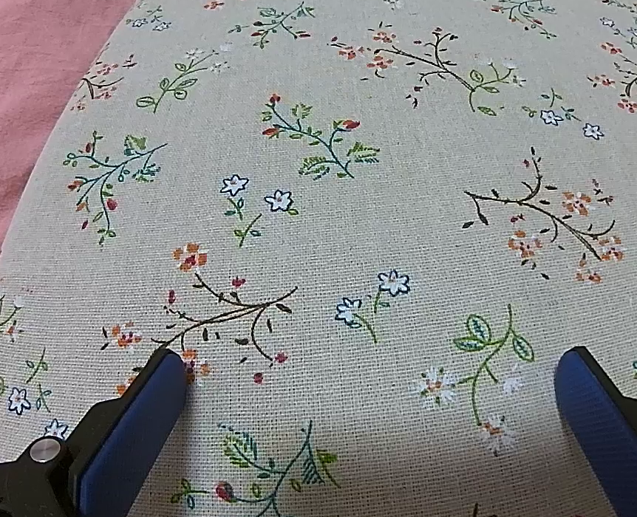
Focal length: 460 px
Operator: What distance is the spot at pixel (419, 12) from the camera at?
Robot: 19.8 centimetres
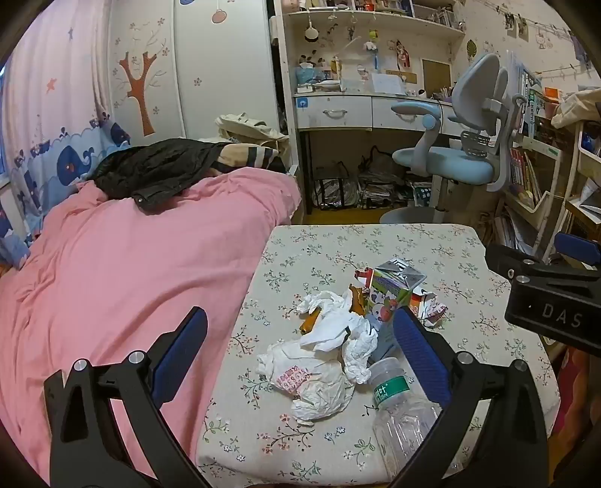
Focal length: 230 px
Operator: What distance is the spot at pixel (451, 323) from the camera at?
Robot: 28.4 centimetres
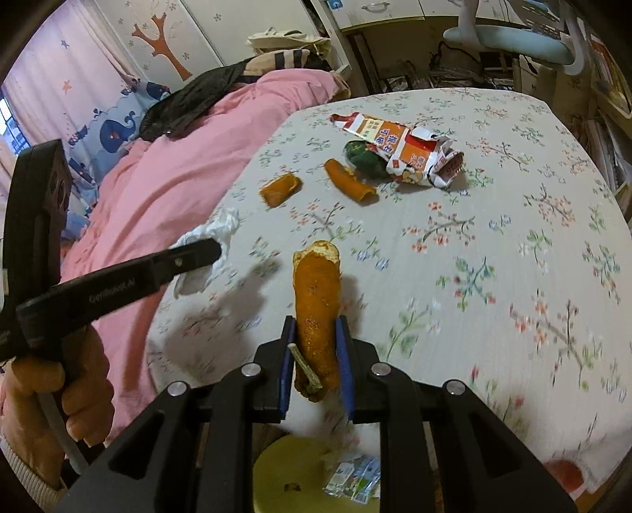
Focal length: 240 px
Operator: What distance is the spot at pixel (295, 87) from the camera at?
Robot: 51.9 centimetres
